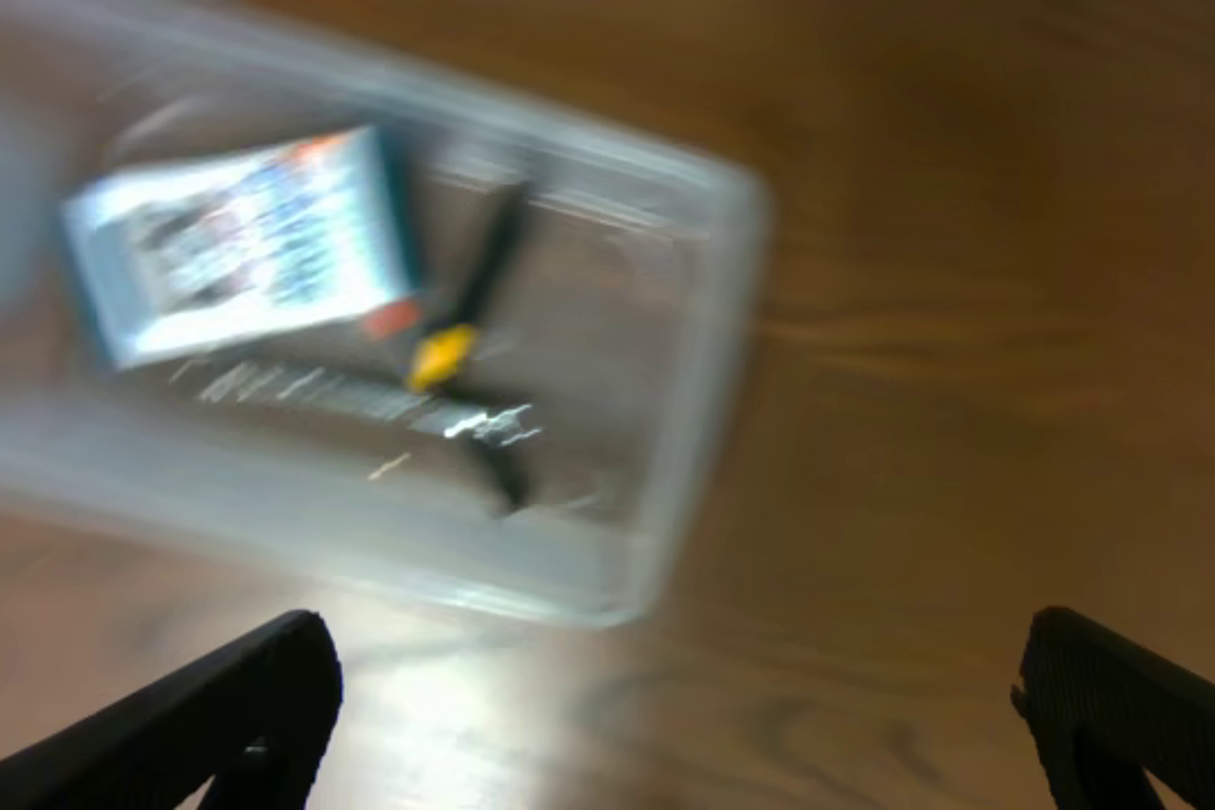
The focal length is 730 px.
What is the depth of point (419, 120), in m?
0.360
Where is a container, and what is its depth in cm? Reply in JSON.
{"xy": [104, 86], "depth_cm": 34.9}
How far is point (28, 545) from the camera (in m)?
0.361
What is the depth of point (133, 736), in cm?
6.2
